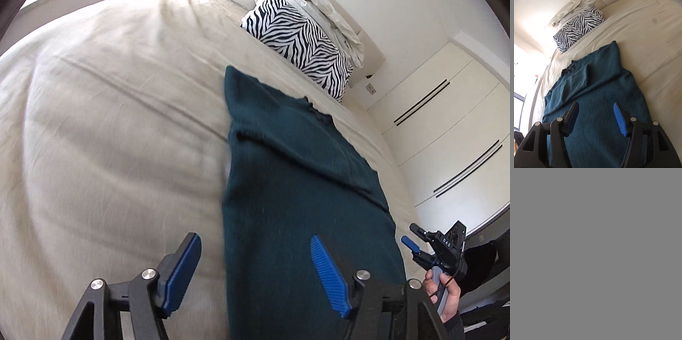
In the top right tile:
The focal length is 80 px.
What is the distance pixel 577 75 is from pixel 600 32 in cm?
31.0

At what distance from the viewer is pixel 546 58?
203.4cm

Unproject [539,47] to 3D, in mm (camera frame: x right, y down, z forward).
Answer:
(-1792, -1118, 1753)

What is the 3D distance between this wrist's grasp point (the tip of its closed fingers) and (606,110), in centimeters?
6.0

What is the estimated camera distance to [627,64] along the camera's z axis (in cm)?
20.3

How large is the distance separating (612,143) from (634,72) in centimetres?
17.1

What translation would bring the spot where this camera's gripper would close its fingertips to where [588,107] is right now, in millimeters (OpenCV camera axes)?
(-25, 28, 87)

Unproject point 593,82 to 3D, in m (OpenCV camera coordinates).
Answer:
(-0.014, -0.005, 0.245)

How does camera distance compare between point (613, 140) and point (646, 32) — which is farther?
point (646, 32)

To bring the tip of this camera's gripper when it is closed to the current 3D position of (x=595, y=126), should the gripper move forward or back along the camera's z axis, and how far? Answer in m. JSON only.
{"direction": "forward", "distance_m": 0.045}

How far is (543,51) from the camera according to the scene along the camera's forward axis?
1.916m

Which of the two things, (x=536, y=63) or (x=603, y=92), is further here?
(x=536, y=63)

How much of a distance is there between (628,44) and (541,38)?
2.422 meters

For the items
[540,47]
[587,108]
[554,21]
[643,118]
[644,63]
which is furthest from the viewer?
[540,47]

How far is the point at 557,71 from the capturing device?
55.4 centimetres

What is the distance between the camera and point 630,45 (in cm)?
22.5

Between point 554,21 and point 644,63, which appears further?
point 554,21

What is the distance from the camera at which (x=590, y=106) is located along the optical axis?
21.4 cm

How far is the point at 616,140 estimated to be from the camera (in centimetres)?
12.9

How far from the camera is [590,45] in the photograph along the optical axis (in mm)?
407

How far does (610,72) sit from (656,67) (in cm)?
12.3

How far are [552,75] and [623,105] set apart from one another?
2.128ft

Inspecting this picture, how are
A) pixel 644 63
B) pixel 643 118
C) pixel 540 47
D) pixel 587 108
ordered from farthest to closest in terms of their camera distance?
pixel 540 47, pixel 587 108, pixel 644 63, pixel 643 118

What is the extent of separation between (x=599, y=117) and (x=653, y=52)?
22.5 cm

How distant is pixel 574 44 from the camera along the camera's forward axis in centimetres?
65.6

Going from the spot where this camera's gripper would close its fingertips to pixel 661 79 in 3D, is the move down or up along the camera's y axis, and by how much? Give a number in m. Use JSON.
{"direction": "up", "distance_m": 0.047}

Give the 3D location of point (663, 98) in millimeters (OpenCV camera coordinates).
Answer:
(128, 27, 115)
